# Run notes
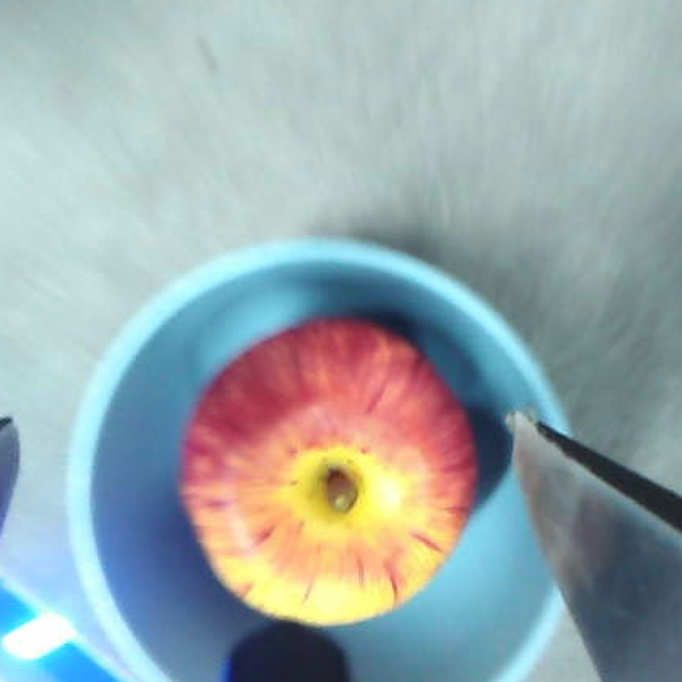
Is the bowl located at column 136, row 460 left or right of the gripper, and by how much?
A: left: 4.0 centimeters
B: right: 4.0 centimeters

A

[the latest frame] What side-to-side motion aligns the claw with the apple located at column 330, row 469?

Right: 1.2 centimeters.

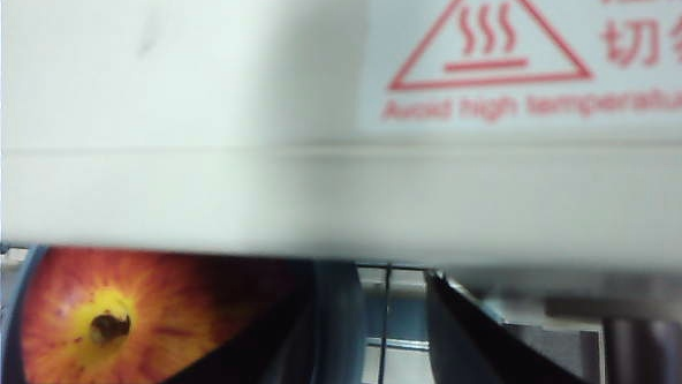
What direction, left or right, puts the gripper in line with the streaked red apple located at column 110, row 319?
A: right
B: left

B

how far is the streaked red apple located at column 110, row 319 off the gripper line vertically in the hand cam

Down: 0.6 centimeters.

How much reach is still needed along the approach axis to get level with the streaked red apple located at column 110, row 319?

0.6 centimeters.

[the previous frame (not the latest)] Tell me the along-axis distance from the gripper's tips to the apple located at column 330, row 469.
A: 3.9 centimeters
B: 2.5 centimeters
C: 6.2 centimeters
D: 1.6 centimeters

A

